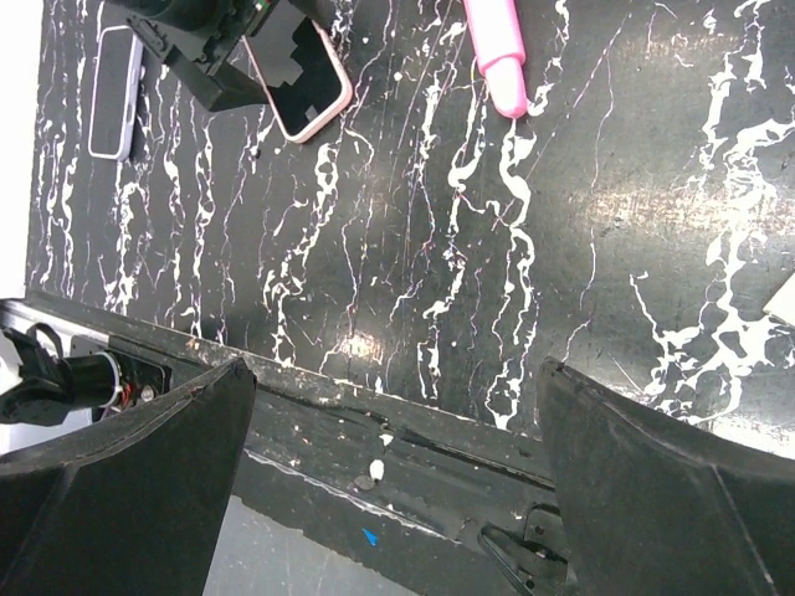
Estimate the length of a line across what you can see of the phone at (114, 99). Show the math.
Real size ≈ 15.1 cm
Edges: (107, 158), (123, 26)
Size in pixels = √((123 - 107)² + (158 - 26)²) = 133 px
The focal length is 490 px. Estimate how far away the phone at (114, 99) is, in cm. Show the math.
Depth = focal length · real size / size in pixels = 490 · 15.1 / 133 = 55.6 cm
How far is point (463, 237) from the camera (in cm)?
36.4
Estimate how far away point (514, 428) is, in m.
0.35
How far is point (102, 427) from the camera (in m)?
0.09
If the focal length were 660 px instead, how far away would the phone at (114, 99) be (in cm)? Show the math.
Depth = focal length · real size / size in pixels = 660 · 15.1 / 133 = 74.9 cm
